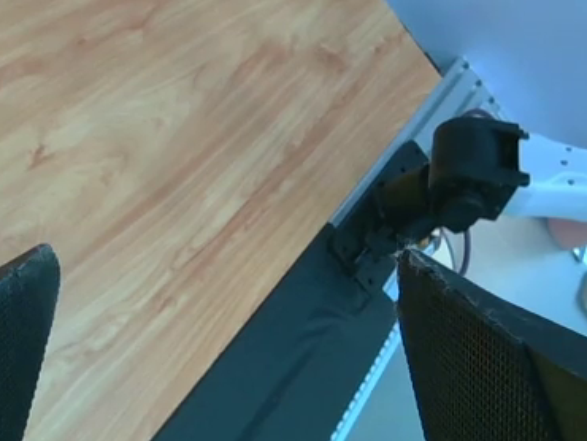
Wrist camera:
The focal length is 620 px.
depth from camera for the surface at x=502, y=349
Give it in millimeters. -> 96
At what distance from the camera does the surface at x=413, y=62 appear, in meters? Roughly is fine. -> 0.78
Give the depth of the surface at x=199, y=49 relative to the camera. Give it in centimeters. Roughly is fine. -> 56
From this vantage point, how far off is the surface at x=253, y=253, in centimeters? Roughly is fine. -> 53
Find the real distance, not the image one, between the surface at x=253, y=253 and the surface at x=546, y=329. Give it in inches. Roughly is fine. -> 17
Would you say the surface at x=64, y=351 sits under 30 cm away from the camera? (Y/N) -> N
